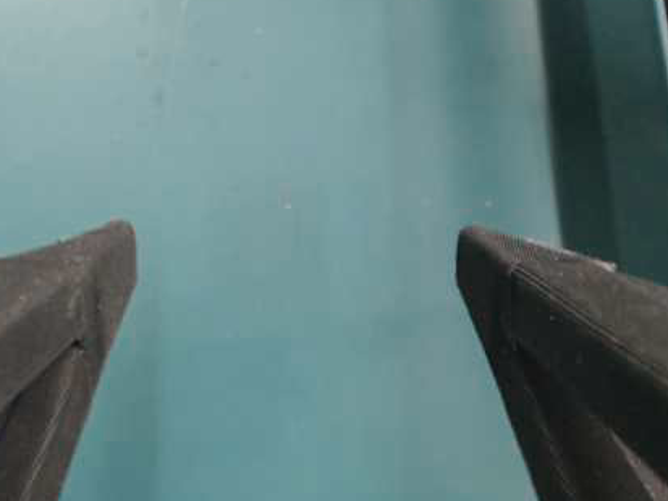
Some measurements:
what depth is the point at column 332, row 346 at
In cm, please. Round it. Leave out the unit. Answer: 24
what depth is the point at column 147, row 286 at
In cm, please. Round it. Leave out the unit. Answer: 24
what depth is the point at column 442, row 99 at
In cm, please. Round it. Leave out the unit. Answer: 27
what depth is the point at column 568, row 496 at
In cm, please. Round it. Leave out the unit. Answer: 13
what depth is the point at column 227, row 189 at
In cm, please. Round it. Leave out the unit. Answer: 25
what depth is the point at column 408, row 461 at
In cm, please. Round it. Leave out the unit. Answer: 23
